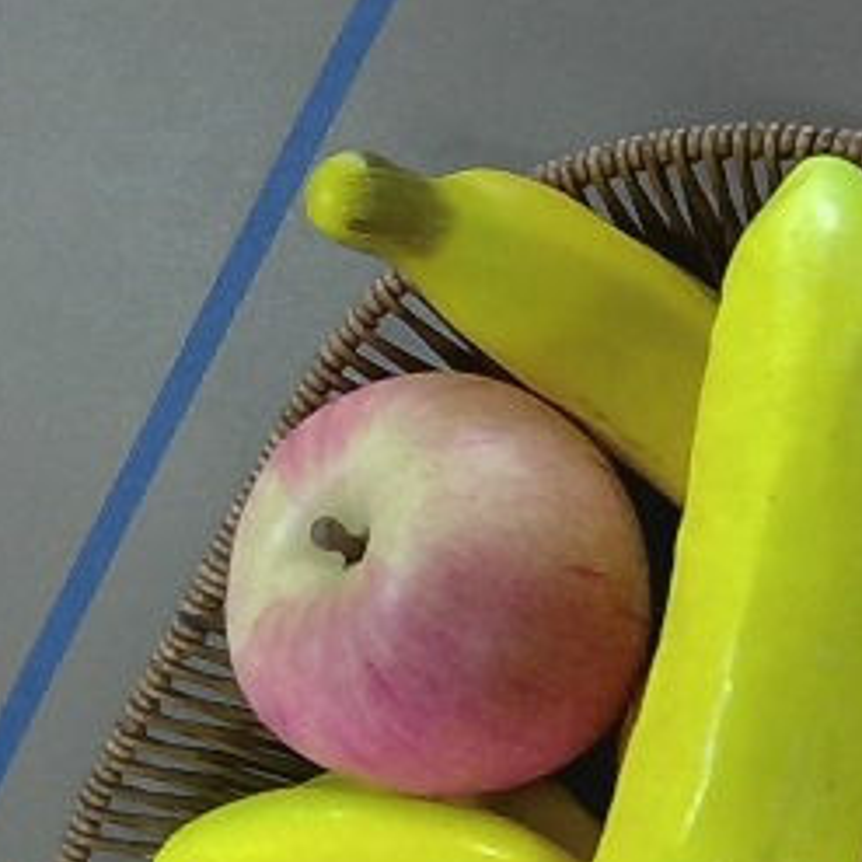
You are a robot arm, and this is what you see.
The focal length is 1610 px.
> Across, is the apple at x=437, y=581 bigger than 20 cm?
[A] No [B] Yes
A
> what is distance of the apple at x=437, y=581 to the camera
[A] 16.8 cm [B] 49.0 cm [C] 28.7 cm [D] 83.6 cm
C
